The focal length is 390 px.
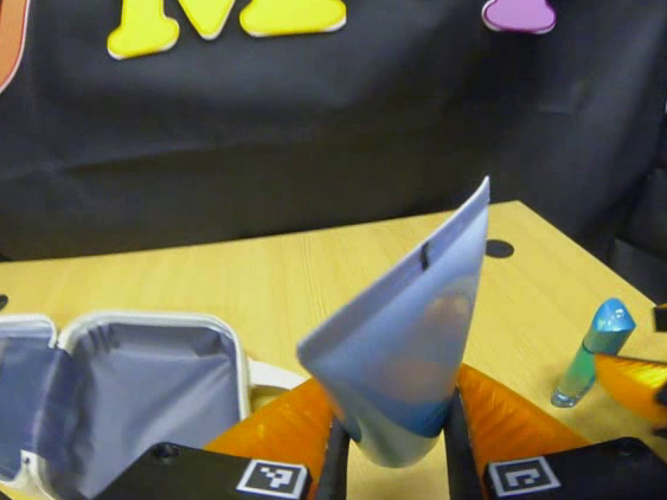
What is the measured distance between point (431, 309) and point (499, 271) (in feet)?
1.415

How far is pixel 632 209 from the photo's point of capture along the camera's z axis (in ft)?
2.132

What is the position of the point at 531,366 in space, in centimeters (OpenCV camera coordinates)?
(19.2, 14.2, 32.7)

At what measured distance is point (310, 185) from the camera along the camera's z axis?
54.6 cm

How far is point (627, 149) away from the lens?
561mm

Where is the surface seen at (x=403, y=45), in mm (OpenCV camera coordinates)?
(86, -316, 436)

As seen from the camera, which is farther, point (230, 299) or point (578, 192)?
point (578, 192)

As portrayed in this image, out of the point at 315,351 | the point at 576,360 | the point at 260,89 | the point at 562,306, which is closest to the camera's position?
the point at 315,351

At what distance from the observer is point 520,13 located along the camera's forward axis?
0.409 m

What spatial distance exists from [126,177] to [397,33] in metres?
0.456

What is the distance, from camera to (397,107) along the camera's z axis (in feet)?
1.610

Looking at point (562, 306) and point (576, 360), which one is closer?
point (576, 360)

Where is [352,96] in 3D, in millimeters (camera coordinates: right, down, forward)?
(20, -236, 473)

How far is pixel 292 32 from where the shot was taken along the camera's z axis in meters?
0.413

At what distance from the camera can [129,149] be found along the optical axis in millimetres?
471

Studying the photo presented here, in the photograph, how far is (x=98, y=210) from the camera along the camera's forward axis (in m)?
0.516

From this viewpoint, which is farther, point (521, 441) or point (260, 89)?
point (260, 89)

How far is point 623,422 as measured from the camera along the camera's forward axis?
0.798 ft

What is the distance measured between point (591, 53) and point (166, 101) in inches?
27.30

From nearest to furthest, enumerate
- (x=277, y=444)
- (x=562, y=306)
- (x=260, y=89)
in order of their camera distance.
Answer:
(x=277, y=444)
(x=562, y=306)
(x=260, y=89)

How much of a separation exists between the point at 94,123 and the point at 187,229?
0.779 feet

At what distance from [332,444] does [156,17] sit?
551 millimetres

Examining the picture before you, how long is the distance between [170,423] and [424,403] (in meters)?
0.312
